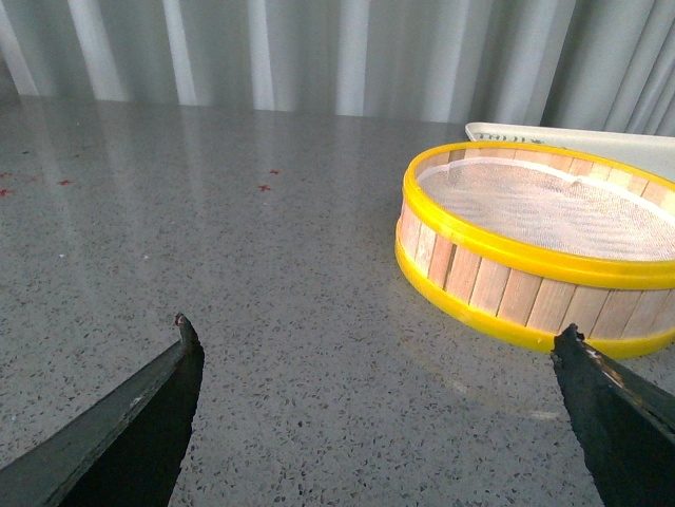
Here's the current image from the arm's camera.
Q: What depth does the camera see the point at (x=558, y=270) at?
A) 11 cm
B) 23 cm
A: B)
Q: Distance of the point at (x=115, y=428) relative to the point at (x=218, y=235)?
A) 19 cm
B) 31 cm
A: B)
Q: What's the distance to the point at (x=16, y=267) from the camera position?
A) 18 cm
B) 11 cm
C) 31 cm
A: C)
Q: is the point at (x=482, y=340) more distant from the lens than the point at (x=115, y=428)
A) Yes
B) No
A: A)
Q: what depth is the point at (x=223, y=337) at
A) 6 cm
B) 26 cm
C) 12 cm
D) 3 cm
A: B)
Q: From the camera's point of view, is the point at (x=218, y=235) or the point at (x=506, y=265) farther away?
A) the point at (x=218, y=235)
B) the point at (x=506, y=265)
A: A)
Q: Straight-line distance, the point at (x=223, y=337) to the point at (x=506, y=265)?
A) 11 cm
B) 17 cm
A: B)
Q: How much distance lies between the point at (x=558, y=270) and the point at (x=16, y=267), point to point?
A) 67 cm
B) 37 cm
A: B)
